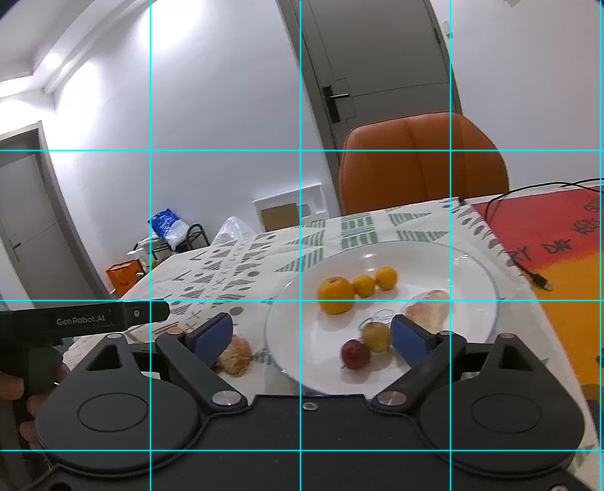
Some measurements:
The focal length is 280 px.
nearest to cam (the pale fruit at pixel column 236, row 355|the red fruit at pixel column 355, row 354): the red fruit
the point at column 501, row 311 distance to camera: 0.208 metres
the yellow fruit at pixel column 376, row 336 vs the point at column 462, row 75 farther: the point at column 462, row 75
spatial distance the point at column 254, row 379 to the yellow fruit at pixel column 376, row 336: 0.116 metres
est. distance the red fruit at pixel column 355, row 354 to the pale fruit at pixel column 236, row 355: 0.118 metres
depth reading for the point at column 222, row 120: 1.616 metres
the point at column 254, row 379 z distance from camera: 0.234 metres
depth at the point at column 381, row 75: 1.368 metres
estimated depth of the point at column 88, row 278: 2.159 metres
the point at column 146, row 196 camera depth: 1.930 metres
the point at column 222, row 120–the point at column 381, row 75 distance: 1.017 metres
